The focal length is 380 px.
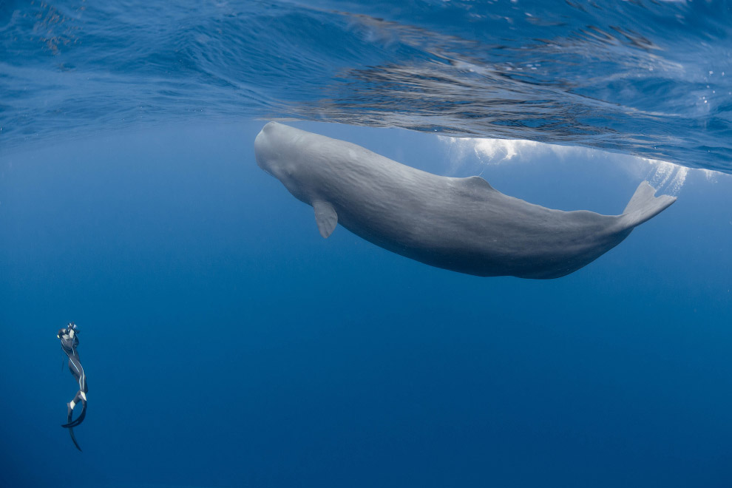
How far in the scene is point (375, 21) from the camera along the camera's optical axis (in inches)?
222

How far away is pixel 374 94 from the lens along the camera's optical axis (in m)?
9.84

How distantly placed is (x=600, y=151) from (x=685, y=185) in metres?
9.83

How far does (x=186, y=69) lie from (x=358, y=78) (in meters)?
4.27

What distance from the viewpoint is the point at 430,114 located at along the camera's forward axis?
1139 centimetres

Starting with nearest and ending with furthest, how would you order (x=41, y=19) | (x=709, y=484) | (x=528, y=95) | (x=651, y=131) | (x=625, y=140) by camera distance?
(x=41, y=19), (x=528, y=95), (x=651, y=131), (x=625, y=140), (x=709, y=484)

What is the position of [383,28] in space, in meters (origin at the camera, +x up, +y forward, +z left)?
(3.24, 5.78, -0.26)

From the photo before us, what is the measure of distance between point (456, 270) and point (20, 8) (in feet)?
25.9

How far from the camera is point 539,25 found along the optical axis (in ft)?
16.8

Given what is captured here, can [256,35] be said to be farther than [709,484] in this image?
No

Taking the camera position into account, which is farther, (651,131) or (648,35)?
(651,131)

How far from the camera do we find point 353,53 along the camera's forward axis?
708 cm

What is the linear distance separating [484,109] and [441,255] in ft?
18.6

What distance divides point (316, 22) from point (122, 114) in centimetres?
1252

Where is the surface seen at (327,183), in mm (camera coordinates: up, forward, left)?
(978, 6246, 618)

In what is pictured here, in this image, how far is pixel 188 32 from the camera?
7094mm

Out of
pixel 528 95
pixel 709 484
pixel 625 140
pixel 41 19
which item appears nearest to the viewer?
pixel 41 19

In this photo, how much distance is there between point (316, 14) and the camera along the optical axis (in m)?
5.75

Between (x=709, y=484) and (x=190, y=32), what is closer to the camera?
(x=190, y=32)

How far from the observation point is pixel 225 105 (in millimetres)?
13484

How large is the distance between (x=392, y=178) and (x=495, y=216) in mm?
1619

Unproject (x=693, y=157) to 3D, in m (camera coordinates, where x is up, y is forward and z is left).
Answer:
(3.11, 13.88, -11.80)

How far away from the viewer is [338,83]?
9203 millimetres
